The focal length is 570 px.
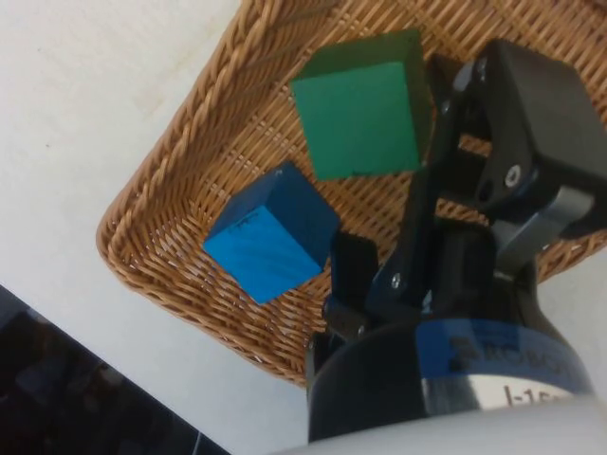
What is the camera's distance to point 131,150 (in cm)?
37.1

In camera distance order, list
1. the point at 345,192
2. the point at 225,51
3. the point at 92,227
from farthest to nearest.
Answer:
the point at 92,227, the point at 345,192, the point at 225,51

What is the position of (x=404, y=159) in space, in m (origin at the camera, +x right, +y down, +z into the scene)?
(0.043, -0.034, 0.249)

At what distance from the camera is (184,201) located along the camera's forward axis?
0.361m

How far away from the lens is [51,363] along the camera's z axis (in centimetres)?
182.6

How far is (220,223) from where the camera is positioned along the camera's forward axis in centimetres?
32.1

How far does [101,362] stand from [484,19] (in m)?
1.736

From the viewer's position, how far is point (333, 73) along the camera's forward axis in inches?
9.39

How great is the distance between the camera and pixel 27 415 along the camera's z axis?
76.17 inches

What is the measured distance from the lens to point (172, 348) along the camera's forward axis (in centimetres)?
48.4

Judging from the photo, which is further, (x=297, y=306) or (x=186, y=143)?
(x=297, y=306)

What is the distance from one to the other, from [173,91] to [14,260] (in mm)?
223

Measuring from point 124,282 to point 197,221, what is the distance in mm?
60

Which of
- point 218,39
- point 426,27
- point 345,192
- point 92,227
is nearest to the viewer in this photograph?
point 426,27

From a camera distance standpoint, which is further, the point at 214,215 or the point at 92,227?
the point at 92,227

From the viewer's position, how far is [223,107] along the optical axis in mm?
279

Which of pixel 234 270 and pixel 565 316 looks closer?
pixel 234 270

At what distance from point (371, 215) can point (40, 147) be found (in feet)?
0.740

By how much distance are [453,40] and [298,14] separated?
3.02 inches

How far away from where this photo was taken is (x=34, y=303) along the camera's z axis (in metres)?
0.491

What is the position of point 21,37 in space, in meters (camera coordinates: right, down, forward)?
(-0.166, -0.117, 0.341)

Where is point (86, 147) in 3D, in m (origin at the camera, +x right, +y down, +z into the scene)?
(-0.142, -0.059, 0.378)

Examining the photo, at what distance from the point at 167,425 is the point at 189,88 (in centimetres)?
113.1
